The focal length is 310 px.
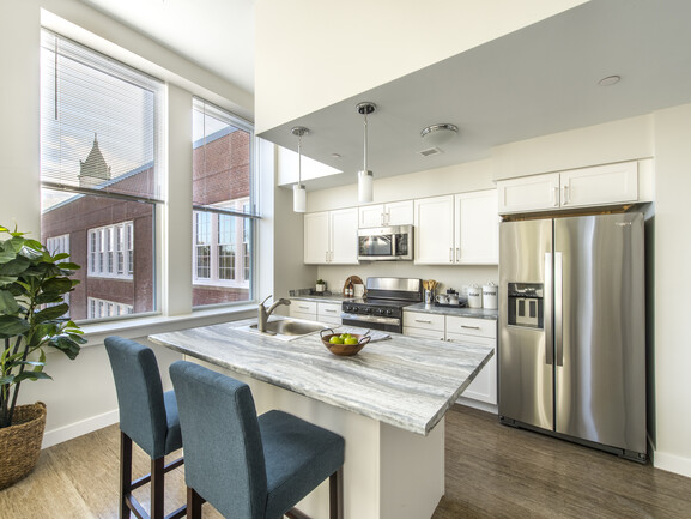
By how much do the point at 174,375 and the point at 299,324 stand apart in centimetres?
135

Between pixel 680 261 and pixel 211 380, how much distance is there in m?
3.00

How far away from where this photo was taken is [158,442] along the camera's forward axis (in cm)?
138

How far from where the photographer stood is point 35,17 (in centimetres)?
228

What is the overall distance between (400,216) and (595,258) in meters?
2.00

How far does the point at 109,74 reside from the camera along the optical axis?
2.83m

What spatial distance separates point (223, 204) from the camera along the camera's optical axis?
12.6ft

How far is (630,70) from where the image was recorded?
176 centimetres

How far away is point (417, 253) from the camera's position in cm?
373

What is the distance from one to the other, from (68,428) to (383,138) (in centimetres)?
350

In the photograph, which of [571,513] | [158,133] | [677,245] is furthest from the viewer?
[158,133]

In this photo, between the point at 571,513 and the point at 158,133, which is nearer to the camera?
the point at 571,513

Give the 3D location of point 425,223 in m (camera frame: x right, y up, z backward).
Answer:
(0.95, 0.43, -3.68)

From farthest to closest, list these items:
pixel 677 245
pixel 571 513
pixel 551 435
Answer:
pixel 551 435 > pixel 677 245 > pixel 571 513

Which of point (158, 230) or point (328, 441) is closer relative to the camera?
point (328, 441)

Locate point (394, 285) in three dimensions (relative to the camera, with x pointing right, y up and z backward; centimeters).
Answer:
(63, -34, -402)

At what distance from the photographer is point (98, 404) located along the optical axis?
2592 mm

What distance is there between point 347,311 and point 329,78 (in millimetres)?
2516

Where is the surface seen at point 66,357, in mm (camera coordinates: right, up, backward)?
(-2231, -783, -2416)

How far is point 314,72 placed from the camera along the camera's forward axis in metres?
2.14

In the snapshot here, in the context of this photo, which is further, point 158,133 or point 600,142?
point 158,133

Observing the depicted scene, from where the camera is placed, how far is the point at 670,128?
2.20 m

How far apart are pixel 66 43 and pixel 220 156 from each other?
155 centimetres
